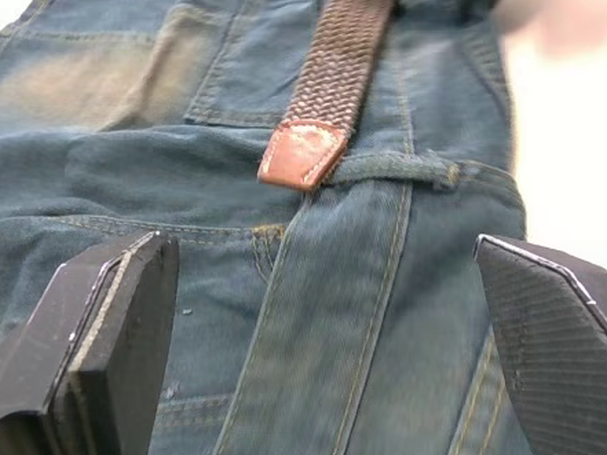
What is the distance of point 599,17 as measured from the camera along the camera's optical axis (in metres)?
0.282

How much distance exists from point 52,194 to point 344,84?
0.543ft

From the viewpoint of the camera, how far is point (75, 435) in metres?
0.061

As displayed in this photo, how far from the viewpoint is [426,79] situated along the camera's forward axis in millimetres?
267

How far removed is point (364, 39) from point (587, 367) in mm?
235

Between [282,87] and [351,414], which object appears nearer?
[351,414]

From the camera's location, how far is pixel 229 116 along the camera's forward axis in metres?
0.286

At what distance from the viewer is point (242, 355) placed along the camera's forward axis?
0.667 feet

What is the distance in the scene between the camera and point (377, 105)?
0.846 feet

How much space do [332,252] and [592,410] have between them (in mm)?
140

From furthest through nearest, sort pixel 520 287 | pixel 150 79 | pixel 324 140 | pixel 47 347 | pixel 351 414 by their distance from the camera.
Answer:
pixel 150 79, pixel 324 140, pixel 351 414, pixel 520 287, pixel 47 347

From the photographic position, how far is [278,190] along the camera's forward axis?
0.808ft

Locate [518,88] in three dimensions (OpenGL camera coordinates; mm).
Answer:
(104, 67, -268)

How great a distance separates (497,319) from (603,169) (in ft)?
0.506

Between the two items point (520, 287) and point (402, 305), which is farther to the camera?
point (402, 305)

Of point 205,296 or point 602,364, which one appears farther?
point 205,296

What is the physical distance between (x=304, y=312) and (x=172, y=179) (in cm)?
11.1

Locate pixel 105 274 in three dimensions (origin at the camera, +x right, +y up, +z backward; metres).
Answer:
(-0.028, -0.007, -0.074)

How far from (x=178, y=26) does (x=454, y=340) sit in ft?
0.879

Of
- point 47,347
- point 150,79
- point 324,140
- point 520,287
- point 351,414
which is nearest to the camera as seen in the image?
point 47,347

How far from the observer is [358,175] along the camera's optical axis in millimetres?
223

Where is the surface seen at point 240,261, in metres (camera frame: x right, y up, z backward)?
(-0.027, -0.015, -0.229)

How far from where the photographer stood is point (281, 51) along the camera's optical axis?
31.4 centimetres
